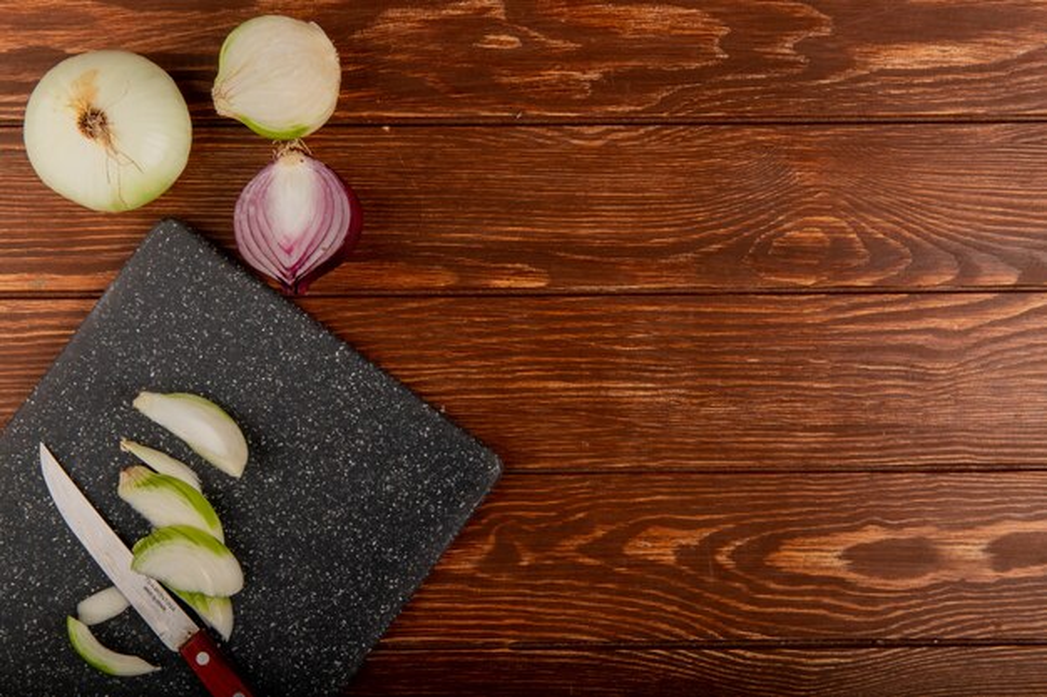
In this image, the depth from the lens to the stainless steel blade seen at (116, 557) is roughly 874 mm.
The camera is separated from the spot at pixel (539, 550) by 899 mm.
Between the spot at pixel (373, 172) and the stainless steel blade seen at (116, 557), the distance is 232 mm.
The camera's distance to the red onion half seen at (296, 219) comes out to 859 mm.
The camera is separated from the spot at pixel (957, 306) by 897 mm.
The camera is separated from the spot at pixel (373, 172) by 894 mm.
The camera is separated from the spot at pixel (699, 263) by 897 mm.
